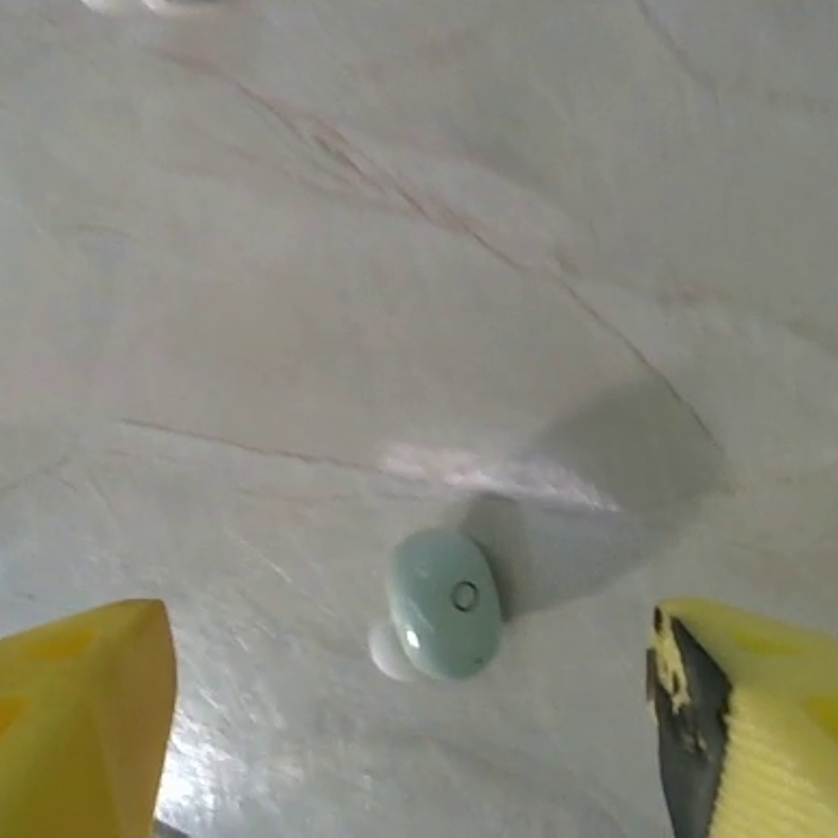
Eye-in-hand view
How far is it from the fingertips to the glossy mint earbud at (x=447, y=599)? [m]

0.026 meters

